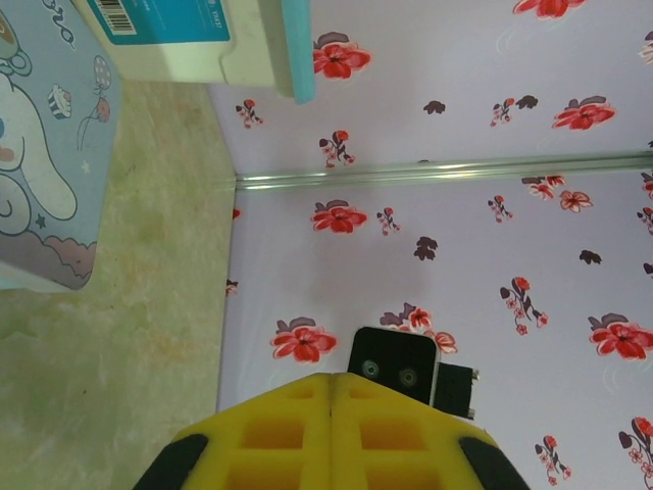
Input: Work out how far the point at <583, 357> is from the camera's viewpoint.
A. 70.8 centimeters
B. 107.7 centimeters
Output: A
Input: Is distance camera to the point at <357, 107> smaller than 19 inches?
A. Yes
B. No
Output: B
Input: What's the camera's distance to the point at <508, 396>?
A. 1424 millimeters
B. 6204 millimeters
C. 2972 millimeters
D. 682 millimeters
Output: D
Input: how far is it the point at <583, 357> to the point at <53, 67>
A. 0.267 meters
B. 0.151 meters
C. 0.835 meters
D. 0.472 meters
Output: C
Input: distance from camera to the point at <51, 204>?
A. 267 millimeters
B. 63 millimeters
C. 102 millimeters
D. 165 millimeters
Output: D
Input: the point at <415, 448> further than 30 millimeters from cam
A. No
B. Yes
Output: B
